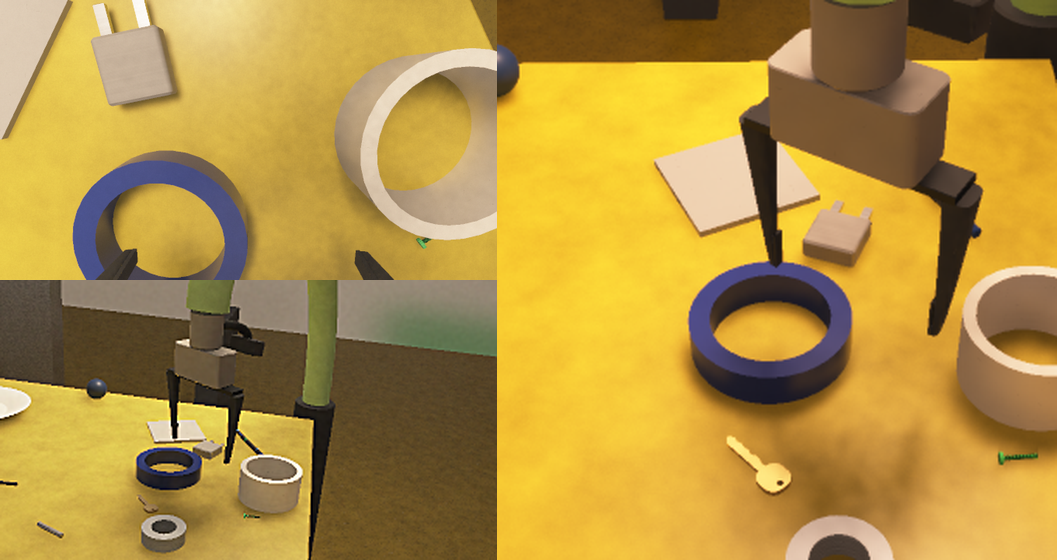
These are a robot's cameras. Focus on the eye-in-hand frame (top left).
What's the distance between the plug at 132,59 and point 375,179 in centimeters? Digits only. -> 14.1
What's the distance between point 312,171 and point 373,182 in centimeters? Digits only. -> 5.3
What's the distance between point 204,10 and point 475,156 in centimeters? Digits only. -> 18.1
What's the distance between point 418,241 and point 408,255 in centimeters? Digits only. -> 1.4
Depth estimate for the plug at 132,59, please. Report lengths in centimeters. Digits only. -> 17.3
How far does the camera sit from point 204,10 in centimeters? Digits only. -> 18.2
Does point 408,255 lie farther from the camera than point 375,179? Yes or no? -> yes
